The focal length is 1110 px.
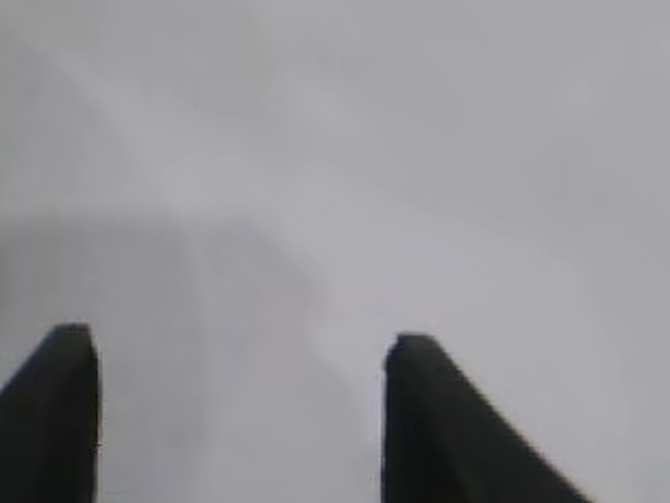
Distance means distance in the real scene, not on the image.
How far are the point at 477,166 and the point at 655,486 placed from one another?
63 millimetres

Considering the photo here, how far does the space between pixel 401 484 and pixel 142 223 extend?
96mm

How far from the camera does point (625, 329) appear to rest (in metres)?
0.209

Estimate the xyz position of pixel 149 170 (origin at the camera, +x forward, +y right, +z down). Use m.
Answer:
(0.199, -0.034, -0.014)

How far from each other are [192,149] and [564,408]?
0.262 feet

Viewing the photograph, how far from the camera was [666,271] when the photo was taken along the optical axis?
0.698ft

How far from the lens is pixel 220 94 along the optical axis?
0.205m

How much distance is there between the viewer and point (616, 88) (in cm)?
21.9

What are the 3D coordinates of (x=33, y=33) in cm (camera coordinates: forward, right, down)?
(20.1, -5.6, -4.0)

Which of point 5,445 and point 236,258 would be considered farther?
point 236,258

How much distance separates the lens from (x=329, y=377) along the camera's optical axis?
0.197m

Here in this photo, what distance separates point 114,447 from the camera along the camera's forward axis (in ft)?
0.624

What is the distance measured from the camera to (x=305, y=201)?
0.667 feet

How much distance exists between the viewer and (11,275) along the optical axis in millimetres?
191

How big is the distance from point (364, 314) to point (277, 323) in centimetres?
1.6

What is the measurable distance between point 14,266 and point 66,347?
84 millimetres

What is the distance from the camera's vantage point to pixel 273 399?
0.195 m

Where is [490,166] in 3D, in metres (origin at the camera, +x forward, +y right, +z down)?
(0.211, 0.029, -0.016)

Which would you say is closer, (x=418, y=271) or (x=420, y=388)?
(x=420, y=388)

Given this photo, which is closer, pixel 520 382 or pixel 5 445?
pixel 5 445

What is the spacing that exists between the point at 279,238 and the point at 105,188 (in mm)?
32
